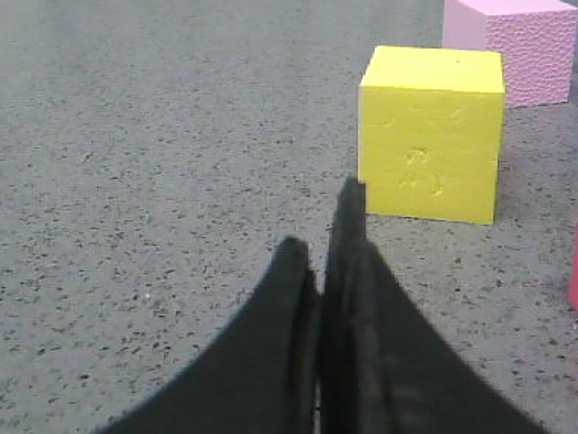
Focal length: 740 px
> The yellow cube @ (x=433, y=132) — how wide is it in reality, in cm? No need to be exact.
about 6 cm
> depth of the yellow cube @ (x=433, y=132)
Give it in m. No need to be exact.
about 0.31 m
